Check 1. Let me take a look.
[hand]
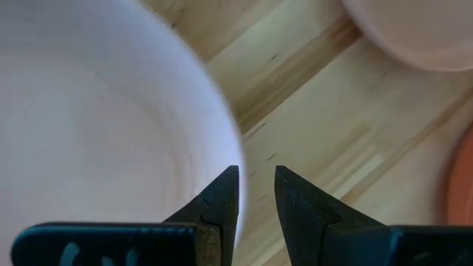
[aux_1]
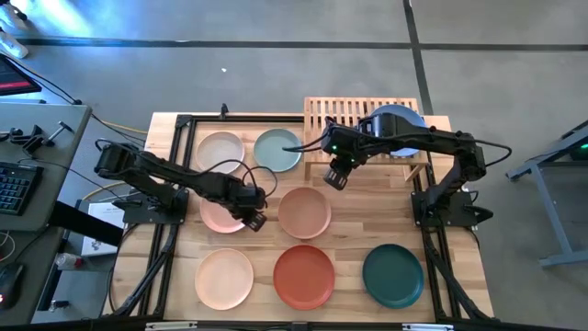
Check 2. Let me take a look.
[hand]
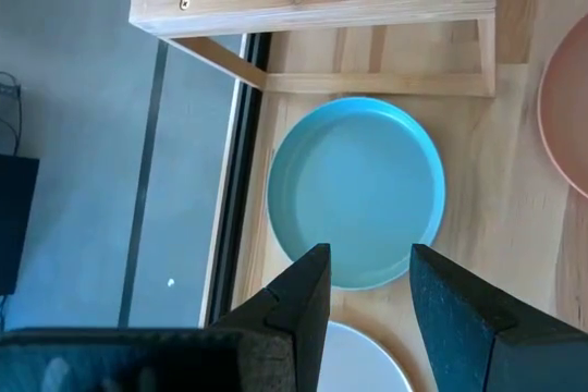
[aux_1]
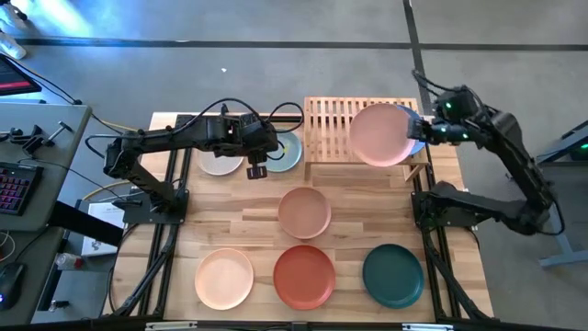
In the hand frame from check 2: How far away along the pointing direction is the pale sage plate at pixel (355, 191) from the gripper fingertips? 24.4 cm
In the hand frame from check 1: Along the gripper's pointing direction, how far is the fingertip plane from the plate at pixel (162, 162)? 2.3 cm
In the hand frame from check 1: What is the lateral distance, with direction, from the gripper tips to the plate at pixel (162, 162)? Left 5.2 cm
